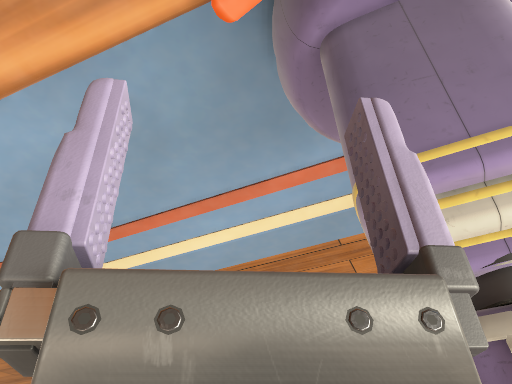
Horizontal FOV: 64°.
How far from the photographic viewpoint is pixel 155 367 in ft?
0.198

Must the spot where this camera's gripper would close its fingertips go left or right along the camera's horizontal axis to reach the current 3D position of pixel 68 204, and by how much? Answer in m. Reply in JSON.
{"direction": "left", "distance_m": 0.036}

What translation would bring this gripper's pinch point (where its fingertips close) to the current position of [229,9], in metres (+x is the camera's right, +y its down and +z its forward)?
(-0.015, -0.103, 0.159)

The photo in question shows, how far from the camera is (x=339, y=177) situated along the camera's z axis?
1202 mm

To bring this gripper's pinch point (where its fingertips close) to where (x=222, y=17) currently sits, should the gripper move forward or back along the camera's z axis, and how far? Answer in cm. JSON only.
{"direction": "forward", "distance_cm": 16.6}

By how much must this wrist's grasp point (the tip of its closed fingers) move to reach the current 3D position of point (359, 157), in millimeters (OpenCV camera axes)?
(35, 15, -5)

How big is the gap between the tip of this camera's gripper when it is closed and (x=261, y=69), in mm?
805

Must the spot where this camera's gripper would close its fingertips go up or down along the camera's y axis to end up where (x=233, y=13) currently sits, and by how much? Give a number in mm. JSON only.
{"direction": "up", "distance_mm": 101}

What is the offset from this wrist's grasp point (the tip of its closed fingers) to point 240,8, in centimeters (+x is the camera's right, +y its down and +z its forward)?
(-0.7, -10.3, 16.0)

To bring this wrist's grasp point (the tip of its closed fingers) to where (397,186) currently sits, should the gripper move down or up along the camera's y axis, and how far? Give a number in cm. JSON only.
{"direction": "down", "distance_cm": 2.4}

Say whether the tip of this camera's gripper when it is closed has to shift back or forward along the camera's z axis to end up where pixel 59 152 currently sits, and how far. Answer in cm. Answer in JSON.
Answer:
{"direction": "back", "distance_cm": 3.1}

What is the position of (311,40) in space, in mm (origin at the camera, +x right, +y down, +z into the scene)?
(85, -232, 625)

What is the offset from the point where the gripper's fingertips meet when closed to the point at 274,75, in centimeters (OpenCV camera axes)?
(4.5, -23.4, 78.2)

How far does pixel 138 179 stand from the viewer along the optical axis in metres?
1.168

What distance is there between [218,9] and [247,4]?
2.1 cm

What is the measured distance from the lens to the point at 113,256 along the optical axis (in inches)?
59.25

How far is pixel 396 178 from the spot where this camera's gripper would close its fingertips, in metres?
0.051

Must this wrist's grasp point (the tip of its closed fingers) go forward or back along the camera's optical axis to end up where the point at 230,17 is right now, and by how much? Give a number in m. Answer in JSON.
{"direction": "forward", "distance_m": 0.165}
